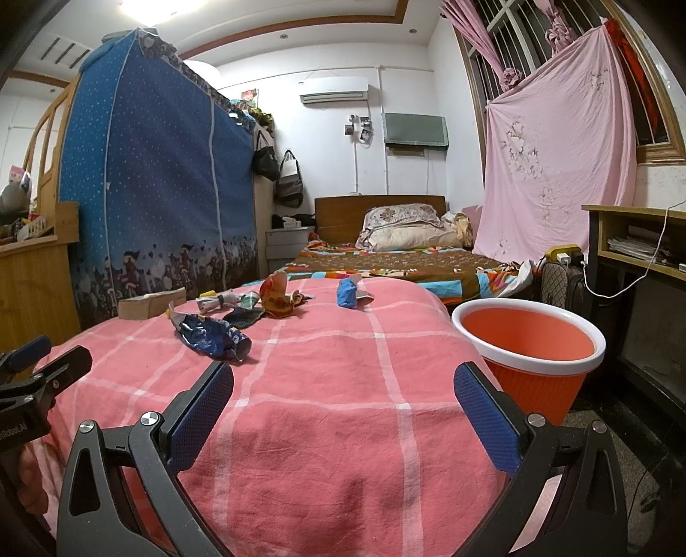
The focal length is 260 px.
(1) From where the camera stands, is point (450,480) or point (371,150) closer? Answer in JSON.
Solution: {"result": "point (450,480)"}
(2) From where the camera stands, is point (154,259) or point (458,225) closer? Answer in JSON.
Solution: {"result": "point (154,259)"}
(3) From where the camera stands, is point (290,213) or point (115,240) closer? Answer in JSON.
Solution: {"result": "point (115,240)"}
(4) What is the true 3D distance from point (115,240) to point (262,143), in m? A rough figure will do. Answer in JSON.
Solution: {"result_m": 1.8}
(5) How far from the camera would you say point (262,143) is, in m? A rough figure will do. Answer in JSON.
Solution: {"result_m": 2.1}
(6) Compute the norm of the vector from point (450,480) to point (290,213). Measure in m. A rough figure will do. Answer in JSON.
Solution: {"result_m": 2.9}
